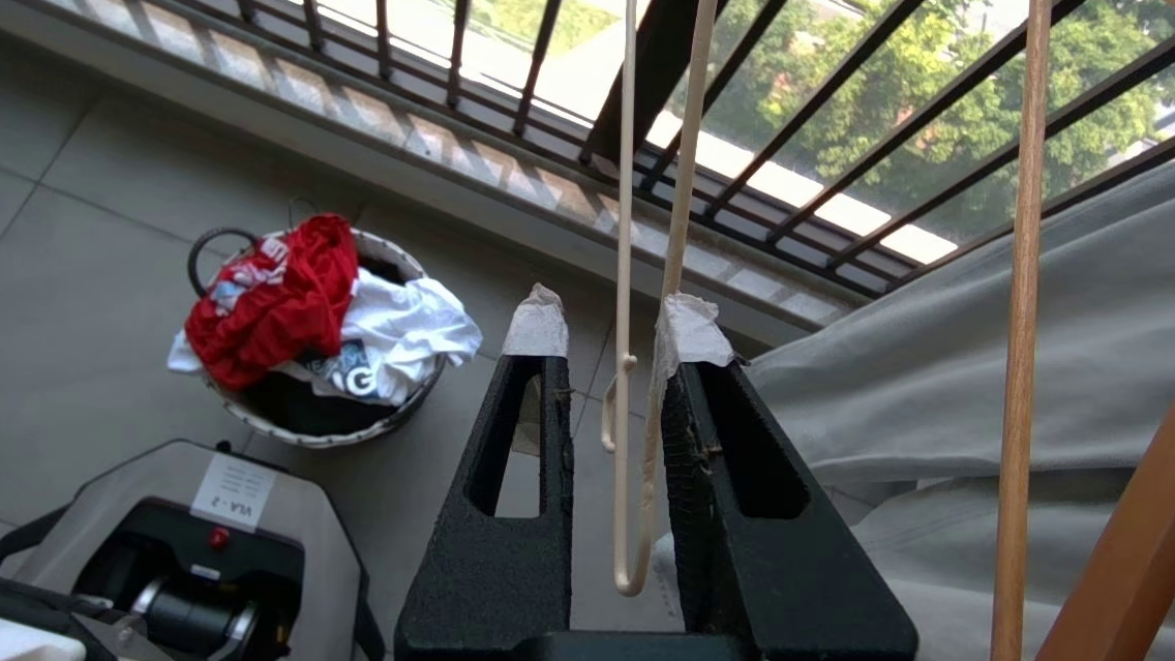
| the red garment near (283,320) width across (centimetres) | 16.6 |
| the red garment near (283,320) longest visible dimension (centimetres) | 25.6 |
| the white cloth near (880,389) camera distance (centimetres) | 67.5 |
